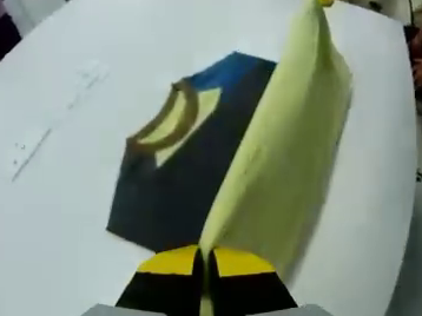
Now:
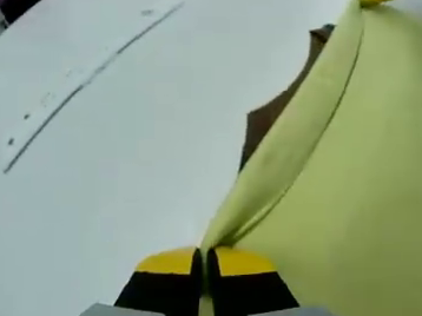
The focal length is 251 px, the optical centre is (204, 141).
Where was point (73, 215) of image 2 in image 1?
[51, 193]
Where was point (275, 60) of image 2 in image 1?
[146, 106]
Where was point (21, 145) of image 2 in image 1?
[20, 164]
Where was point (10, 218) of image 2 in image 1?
[17, 203]
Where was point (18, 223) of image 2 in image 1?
[22, 204]
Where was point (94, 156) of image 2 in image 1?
[60, 165]
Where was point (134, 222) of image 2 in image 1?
[77, 192]
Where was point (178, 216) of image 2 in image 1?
[94, 187]
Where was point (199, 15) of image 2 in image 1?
[114, 77]
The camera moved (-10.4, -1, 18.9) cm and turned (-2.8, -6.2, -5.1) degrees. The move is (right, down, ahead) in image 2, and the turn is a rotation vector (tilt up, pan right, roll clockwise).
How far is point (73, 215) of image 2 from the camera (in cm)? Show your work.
In image 1: (51, 193)
Lens distortion: too large to triangulate
Depth by eye ≈ 15.8 cm
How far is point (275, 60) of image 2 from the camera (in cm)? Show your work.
In image 1: (146, 106)
Lens distortion: too large to triangulate
Depth by eye ≈ 20.2 cm
